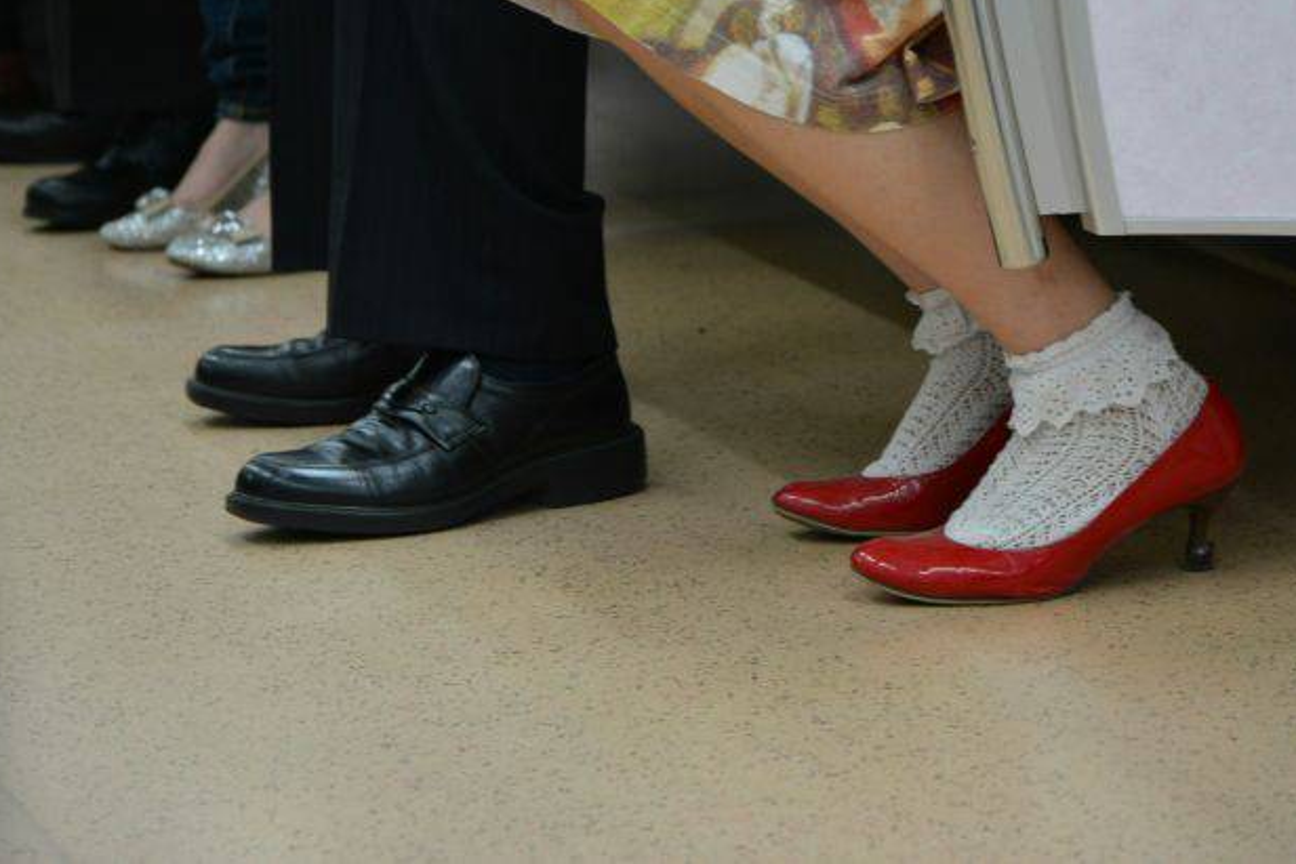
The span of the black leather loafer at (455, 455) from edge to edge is 0.11 m.
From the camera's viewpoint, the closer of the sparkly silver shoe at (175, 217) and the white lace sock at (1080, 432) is the white lace sock.
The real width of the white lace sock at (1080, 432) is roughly 0.10 m.
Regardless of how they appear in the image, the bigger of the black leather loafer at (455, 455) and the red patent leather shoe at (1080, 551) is the black leather loafer.
